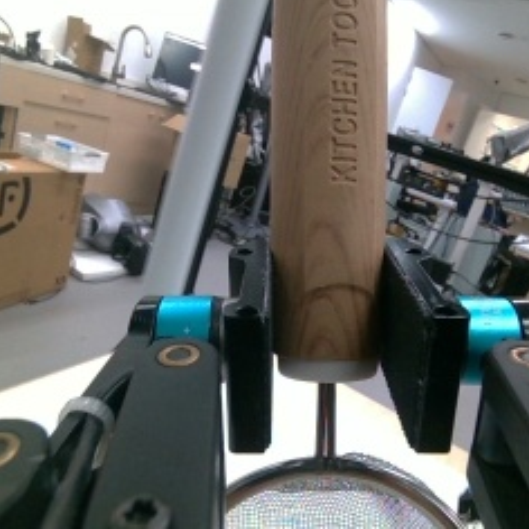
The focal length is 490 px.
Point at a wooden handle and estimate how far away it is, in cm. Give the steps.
Position in the image: (328, 30)
Edges: (271, 185), (383, 187)
Span in the image = √((383 − 271)² + (187 − 185)²) = 112 px
Physical span ≈ 2.0 cm
Distance from the camera = focal length × physical span / span in the image = 490 × 2.0 / 112 = 8.8 cm
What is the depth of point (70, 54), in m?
3.00
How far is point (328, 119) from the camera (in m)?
0.08
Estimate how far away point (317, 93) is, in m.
0.08
